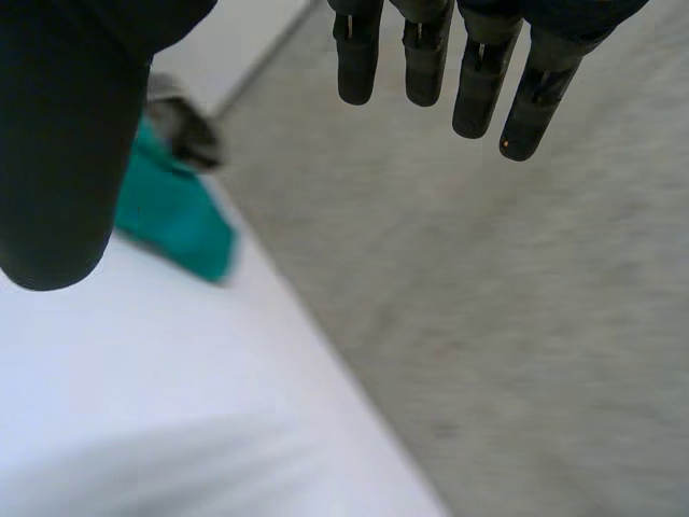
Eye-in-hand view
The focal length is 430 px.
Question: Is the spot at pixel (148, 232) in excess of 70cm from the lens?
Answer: No

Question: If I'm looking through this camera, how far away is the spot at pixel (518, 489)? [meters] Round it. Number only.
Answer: 0.55

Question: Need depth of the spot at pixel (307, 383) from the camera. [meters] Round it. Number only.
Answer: 0.55

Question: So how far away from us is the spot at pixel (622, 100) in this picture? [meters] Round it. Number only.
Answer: 0.59

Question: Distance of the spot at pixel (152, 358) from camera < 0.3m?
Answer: No

